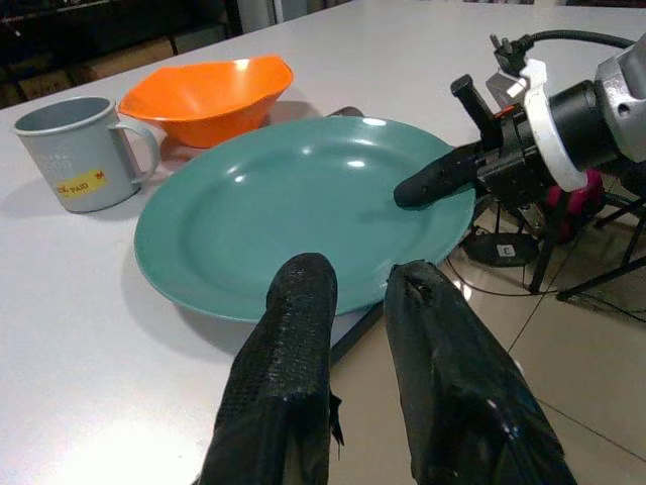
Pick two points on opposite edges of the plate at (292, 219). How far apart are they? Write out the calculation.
Physical size ≈ 21.1 cm
Opposite edges: (135, 237), (473, 200)
Apparent size = √((473 - 135)² + (237 - 200)²) = 340 px
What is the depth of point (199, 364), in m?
0.223
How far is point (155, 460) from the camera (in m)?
0.188
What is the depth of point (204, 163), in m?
0.332
